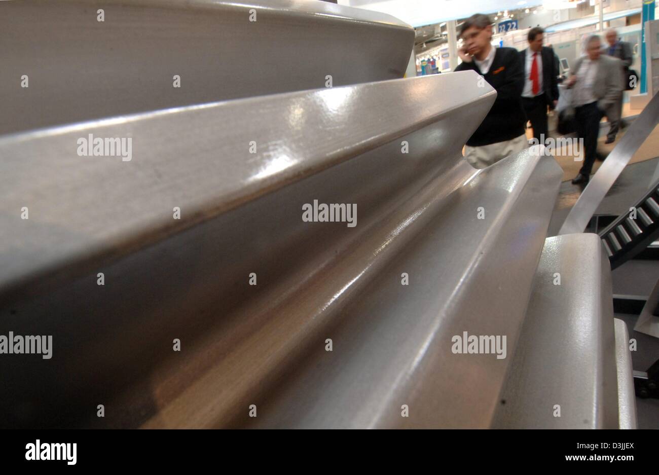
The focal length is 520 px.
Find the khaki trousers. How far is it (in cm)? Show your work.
Location: (494, 151)
Opposite edges: (467, 159), (527, 142)
Apparent span = √((527 - 467)² + (159 - 142)²) = 62 px
Actual span ≈ 44.2 cm
Depth = focal length · actual span / apparent span = 520 · 44.2 / 62 = 370.7 cm
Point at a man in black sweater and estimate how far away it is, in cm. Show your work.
Location: (508, 94)
Opposite edges: (483, 14), (501, 158)
Apparent span = √((501 - 483)² + (158 - 14)²) = 145 px
Actual span ≈ 97.9 cm
Depth = focal length · actual span / apparent span = 520 · 97.9 / 145 = 351.1 cm
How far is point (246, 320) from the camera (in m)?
1.220
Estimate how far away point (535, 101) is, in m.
5.316
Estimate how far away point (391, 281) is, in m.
1.384
